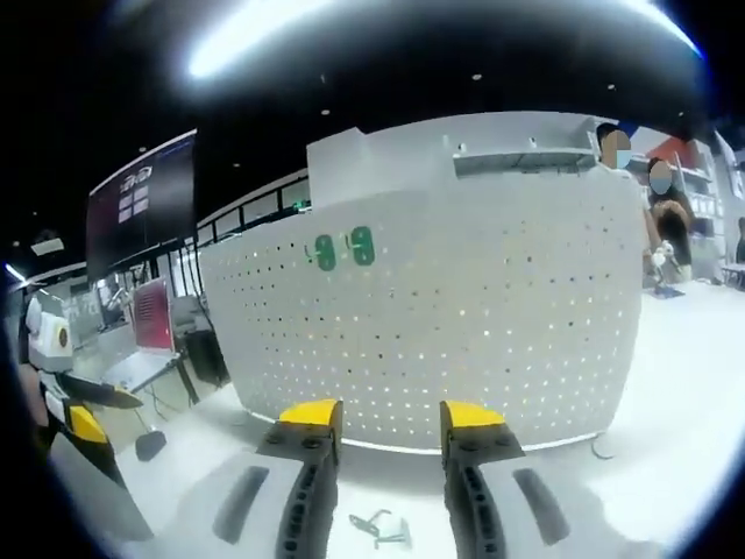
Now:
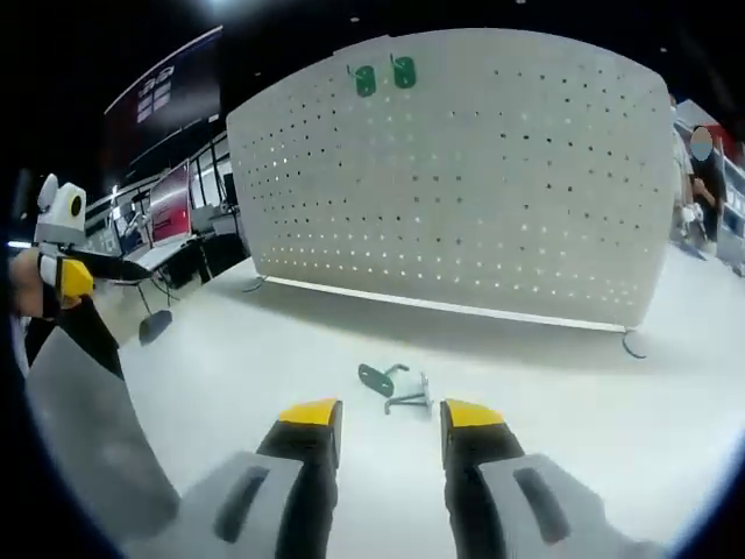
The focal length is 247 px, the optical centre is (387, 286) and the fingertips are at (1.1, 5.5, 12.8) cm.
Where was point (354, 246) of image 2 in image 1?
[328, 393]
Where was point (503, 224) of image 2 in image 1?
[468, 372]
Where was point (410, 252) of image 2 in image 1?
[380, 399]
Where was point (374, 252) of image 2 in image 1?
[347, 397]
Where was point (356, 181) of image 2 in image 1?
[324, 336]
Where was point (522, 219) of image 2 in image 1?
[486, 362]
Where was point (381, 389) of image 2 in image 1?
[369, 531]
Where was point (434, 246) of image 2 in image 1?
[403, 394]
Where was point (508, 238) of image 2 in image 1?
[474, 380]
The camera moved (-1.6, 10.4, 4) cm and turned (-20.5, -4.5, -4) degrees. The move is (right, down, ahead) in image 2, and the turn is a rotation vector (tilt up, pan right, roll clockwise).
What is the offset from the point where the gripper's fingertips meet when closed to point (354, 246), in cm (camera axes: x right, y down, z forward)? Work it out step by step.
Same point in image 1: (328, 393)
Lens distortion: too large to triangulate
Depth by eye ≈ 35.3 cm
Right of the camera = (x − centre x) × depth ÷ focal length = (354 − 387) × 35.3 ÷ 247 = -4.7 cm
Down from the camera = (y − centre y) × depth ÷ focal length = (246 − 286) × 35.3 ÷ 247 = -5.7 cm
Offset = (right, down, depth) − fingertips = (-4.7, -5.7, 35.3) − (1.1, 5.5, 12.8) = (-5.8, -11.2, 22.5) cm
Is that point where the fingertips would close? no
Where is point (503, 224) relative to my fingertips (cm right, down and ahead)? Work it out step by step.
Same point in image 1: (468, 372)
Lens distortion: too large to triangulate
Depth by eye ≈ 25.4 cm
Right of the camera ≈ 13.2 cm
Down from the camera ≈ -7.1 cm
Offset = (right, down, depth) − fingertips = (13.2, -7.1, 25.4) − (1.1, 5.5, 12.8) = (12.1, -12.6, 12.6) cm
Is that point where the fingertips would close? no
